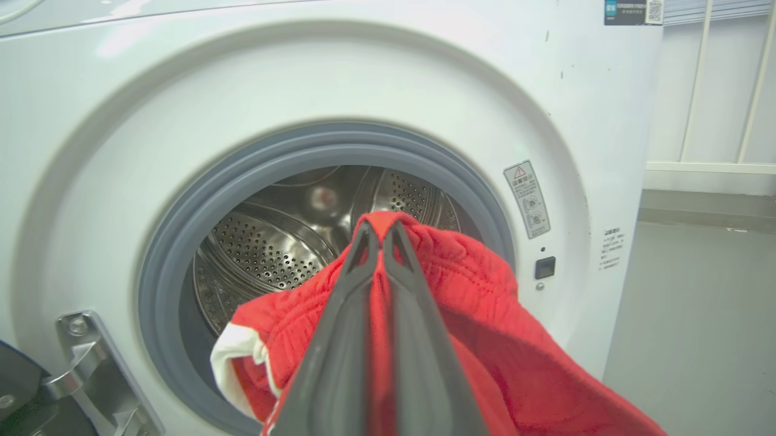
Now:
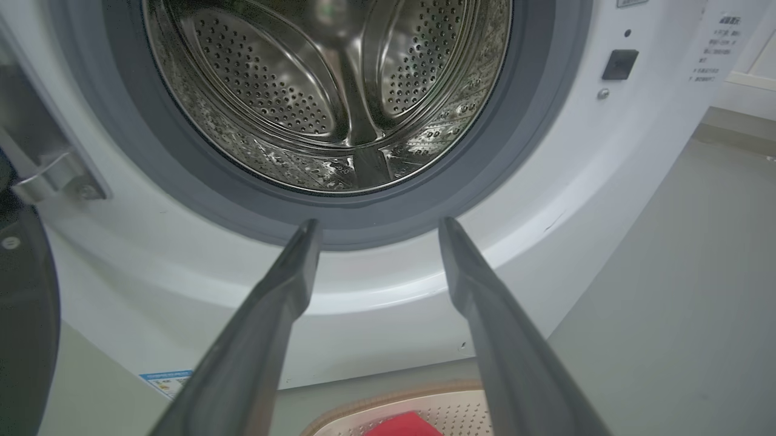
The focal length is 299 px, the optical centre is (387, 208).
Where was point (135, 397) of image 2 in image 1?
out of view
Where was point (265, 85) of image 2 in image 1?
[271, 259]
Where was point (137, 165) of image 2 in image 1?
[190, 407]
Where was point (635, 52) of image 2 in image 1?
[553, 257]
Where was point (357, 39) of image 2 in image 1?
[347, 214]
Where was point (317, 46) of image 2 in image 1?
[313, 227]
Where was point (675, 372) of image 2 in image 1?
out of view
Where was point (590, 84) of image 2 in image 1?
[528, 282]
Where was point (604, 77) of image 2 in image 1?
[536, 277]
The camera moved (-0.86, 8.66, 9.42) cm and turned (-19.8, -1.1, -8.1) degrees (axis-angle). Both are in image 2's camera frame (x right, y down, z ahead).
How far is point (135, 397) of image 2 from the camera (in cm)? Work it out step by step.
Same point in image 1: out of view, so can't triangulate
Depth by eye ≈ 46.1 cm
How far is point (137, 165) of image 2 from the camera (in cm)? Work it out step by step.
Same point in image 1: (190, 407)
Lens distortion: too large to triangulate
Depth by eye ≈ 21.2 cm
